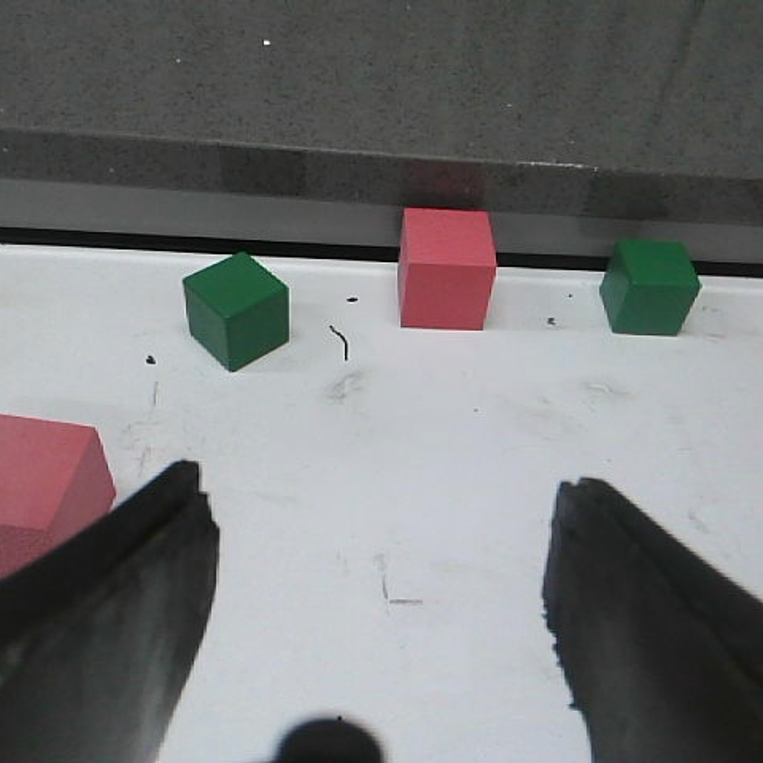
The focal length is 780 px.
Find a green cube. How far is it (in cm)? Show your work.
Location: (236, 301)
Edges: (216, 264), (261, 355)
Size in the image = √((261 − 216)² + (355 − 264)²) = 102 px
Actual size ≈ 6.5 cm
Distance from the camera = focal length × actual size ÷ size in the image = 780 × 6.5 ÷ 102 = 49.7 cm
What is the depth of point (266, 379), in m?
0.50
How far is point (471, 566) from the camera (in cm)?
42.1
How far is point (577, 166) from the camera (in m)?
0.54
